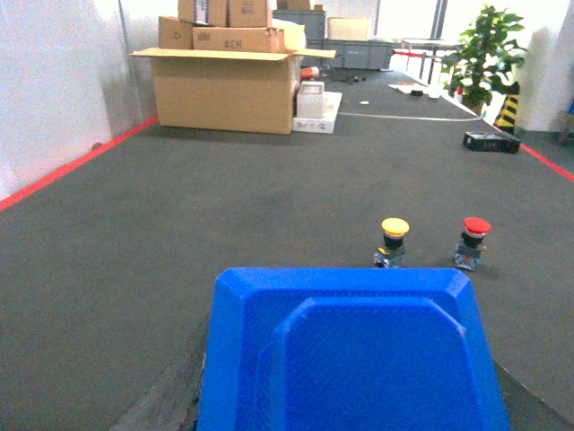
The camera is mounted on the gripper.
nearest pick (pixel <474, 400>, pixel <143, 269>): Pixel <474, 400>
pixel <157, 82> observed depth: 116.9 centimeters
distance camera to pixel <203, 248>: 62.0 centimeters
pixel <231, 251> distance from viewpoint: 61.1 centimeters
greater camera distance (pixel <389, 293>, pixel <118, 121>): Pixel <118, 121>
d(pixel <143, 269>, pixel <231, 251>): 13.9 centimeters
